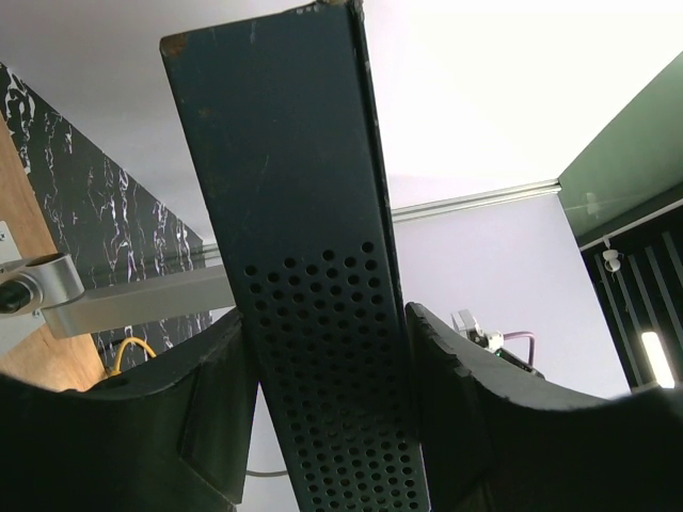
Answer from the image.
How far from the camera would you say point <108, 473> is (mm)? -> Its depth is about 55 mm.
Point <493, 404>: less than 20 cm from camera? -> Yes.
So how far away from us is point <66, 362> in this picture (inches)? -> That's 16.3 in.
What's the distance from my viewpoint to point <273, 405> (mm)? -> It's roughly 120 mm from the lens.
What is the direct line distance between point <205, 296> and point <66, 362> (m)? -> Straight line: 0.200 m.
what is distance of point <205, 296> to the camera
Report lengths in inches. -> 13.1 in from the camera.
